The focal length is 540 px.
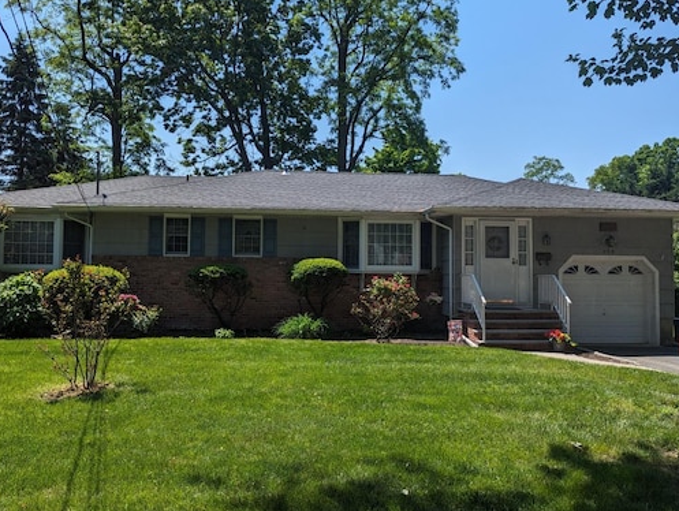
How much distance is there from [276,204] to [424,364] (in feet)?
20.9

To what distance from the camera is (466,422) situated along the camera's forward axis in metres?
5.46

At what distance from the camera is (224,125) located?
28883 millimetres

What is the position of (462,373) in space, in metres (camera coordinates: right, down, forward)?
(1.81, 1.73, 7.98)

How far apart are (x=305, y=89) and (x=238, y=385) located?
24723 millimetres

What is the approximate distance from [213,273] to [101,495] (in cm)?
916

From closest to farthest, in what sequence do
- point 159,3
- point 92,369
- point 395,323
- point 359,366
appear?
point 92,369
point 359,366
point 395,323
point 159,3

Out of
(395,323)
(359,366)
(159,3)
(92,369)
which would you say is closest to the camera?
(92,369)

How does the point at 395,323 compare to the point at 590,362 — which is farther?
the point at 395,323

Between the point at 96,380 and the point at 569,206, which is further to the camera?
the point at 569,206

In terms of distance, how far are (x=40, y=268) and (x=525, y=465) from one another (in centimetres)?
1287

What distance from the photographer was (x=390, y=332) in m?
12.2

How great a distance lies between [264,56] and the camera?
27.7 metres

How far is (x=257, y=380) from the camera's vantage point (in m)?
7.35

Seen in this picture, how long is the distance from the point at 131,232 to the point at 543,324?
32.7 ft

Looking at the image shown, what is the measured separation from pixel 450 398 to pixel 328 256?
305 inches

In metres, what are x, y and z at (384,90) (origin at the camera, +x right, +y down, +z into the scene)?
(2.53, -9.19, 30.09)

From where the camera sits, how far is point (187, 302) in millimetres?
13569

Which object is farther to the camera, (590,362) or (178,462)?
(590,362)

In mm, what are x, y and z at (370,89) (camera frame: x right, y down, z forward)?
(1723, -9008, 29276)

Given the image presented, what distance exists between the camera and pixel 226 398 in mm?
6374

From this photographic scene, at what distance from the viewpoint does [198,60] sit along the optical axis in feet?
88.6

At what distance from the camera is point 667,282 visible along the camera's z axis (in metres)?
12.8
